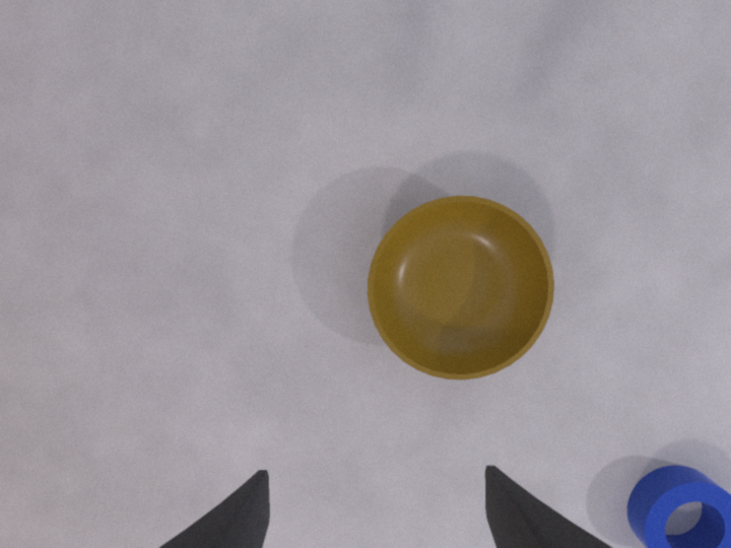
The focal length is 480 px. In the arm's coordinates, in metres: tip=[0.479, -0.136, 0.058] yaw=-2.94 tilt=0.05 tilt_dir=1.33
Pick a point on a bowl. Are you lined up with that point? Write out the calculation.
Bowl: pixel (460, 287)
Going straight down, the gripper lands at: (379, 355)
Error right in the image ≈ 0.046 m
Error up in the image ≈ 0.039 m
Image right, in the arm's axes = (cos(yaw), sin(yaw)) = (cos(-2.94), sin(-2.94)) = (-0.980, -0.200)
Image up, in the arm's axes = (-sin(yaw), cos(yaw)) = (0.200, -0.980)
Move = error right * image right + error up * image up = 0.046 * (-0.980, -0.200) + 0.039 * (0.200, -0.980) = (-0.037, -0.047) m
Target = tip + move = (0.479, -0.136) + (-0.037, -0.047) = (0.442, -0.183) m
Length of the move = sqrt((-0.037)^2 + (-0.047)^2) = 0.060 m
Lined up (within 0.02 m)? 0.060 >= 0.02, so no
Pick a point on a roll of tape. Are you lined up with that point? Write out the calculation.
Roll of tape: pixel (669, 495)
Going straight down, the gripper lands at: (379, 355)
Error right in the image ≈ 0.155 m
Error up in the image ≈ -0.076 m
Image right, in the arm's axes = (cos(yaw), sin(yaw)) = (cos(-2.94), sin(-2.94)) = (-0.980, -0.200)
Image up, in the arm's axes = (-sin(yaw), cos(yaw)) = (0.200, -0.980)
Move = error right * image right + error up * image up = 0.155 * (-0.980, -0.200) + (-0.076) * (0.200, -0.980) = (-0.167, 0.043) m
Target = tip + move = (0.479, -0.136) + (-0.167, 0.043) = (0.312, -0.093) m
Length of the move = sqrt((-0.167)^2 + 0.043^2) = 0.172 m
Lined up (within 0.02 m)? 0.172 >= 0.02, so no
